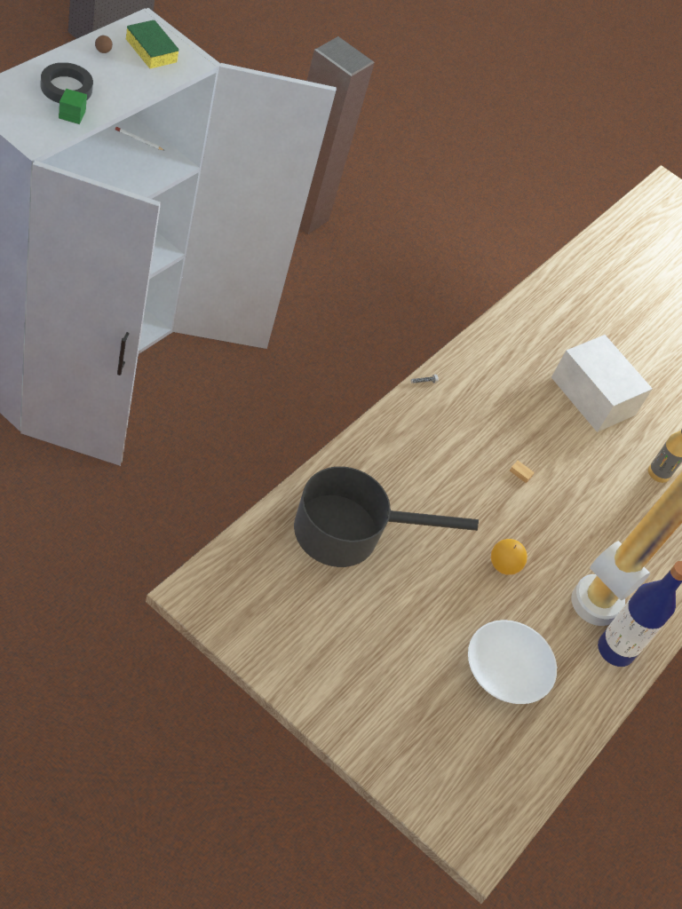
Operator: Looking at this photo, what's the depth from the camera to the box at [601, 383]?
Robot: about 2.8 metres
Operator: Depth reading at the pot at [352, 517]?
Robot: about 2.6 metres
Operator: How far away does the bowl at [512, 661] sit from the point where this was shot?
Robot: about 2.4 metres
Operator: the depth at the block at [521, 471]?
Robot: about 2.7 metres
